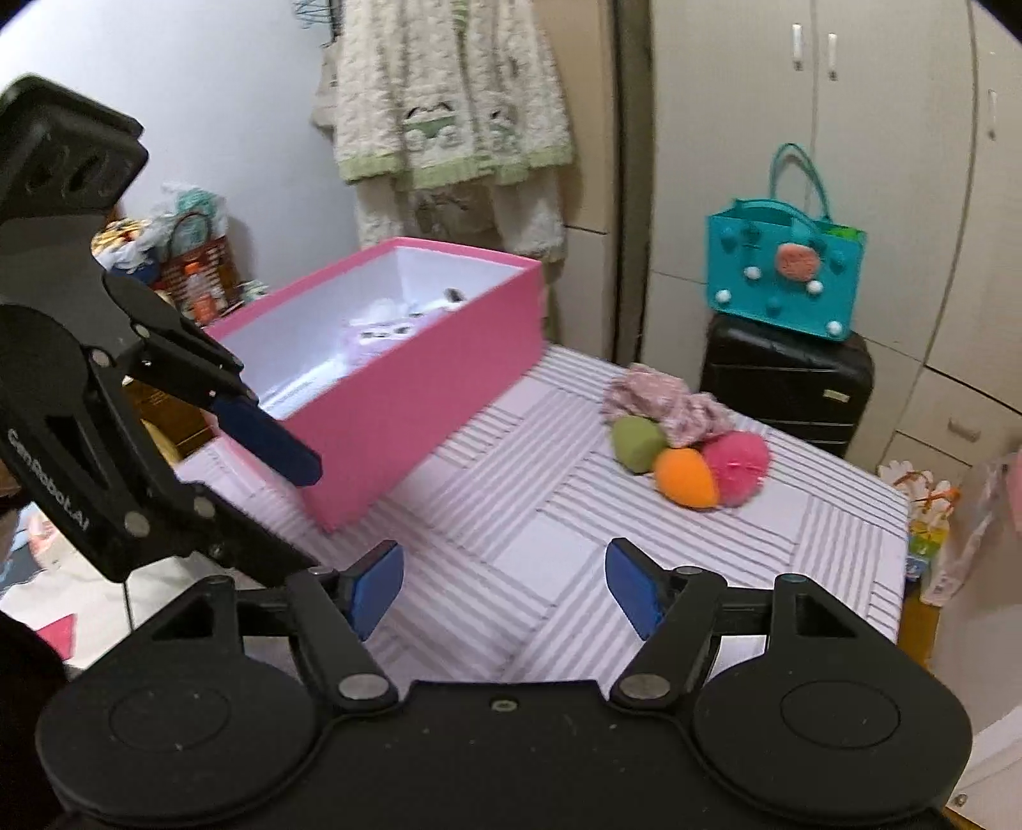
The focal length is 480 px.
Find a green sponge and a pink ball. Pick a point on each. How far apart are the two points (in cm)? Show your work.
Green sponge: pixel (637, 439), depth ≈ 33.9 cm
Pink ball: pixel (736, 459), depth ≈ 31.1 cm
Offset across the image ≈ 7.0 cm
Depth offset = 33.9 - 31.1 = 2.8 cm
Straight-line distance = sqrt(offset across the image^2 + depth offset^2) = sqrt(7.0^2 + 2.8^2) = 7.5 cm
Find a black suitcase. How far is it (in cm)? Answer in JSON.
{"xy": [803, 384], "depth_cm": 73.5}
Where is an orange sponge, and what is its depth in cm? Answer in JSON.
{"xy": [683, 477], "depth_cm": 31.1}
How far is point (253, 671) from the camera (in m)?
0.059
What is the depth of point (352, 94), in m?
0.707
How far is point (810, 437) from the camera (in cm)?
77.8
